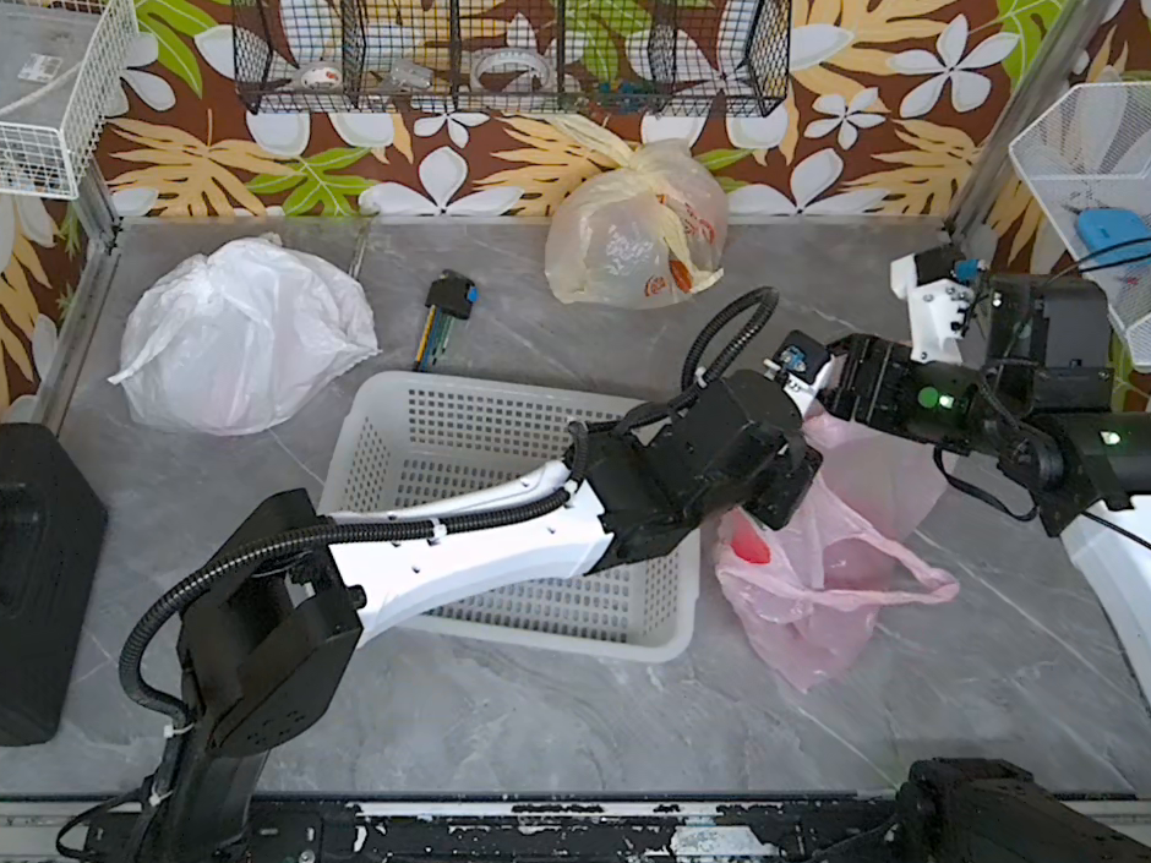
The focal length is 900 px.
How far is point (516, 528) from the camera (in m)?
0.528
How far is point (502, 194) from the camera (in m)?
1.239
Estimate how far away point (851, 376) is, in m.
0.668
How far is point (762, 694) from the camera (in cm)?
84.7
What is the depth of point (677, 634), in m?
0.774
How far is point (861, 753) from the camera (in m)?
0.813
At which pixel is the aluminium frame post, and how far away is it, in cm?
(1061, 70), 104.8 cm
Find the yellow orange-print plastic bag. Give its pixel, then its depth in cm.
(645, 233), 106.8 cm
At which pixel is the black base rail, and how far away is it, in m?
(851, 848), 0.747 m
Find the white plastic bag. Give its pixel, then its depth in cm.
(288, 328), 96.6 cm
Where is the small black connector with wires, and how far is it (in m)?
(449, 300), 1.124 m
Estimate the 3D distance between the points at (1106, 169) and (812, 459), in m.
0.598
